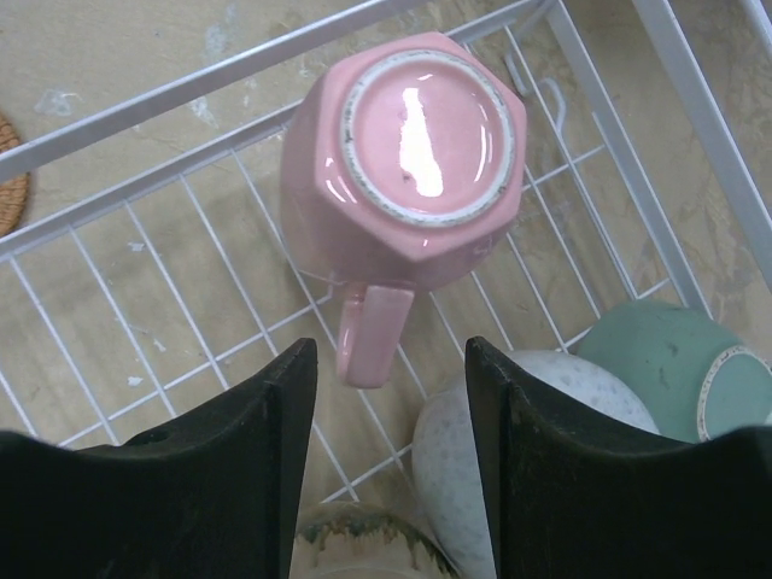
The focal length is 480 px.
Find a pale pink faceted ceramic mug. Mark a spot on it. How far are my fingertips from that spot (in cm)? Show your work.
Where the fingertips would meet: pixel (390, 346), depth ~ 15.0 cm
Pale pink faceted ceramic mug: pixel (403, 157), depth ~ 12.2 cm
Forward = object depth - fingertip depth = 12.2 - 15.0 = -2.8 cm
Right of the fingertips ~ 0.4 cm
Down from the fingertips ~ -5.1 cm
Distance = sqrt(forward**2 + right**2 + down**2) = sqrt((-2.8)**2 + 0.4**2 + (-5.1)**2) = 5.8 cm
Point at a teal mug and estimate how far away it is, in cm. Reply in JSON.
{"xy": [701, 382], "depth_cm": 19.8}
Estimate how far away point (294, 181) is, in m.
0.133
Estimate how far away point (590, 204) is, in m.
0.269
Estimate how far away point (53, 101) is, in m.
0.247
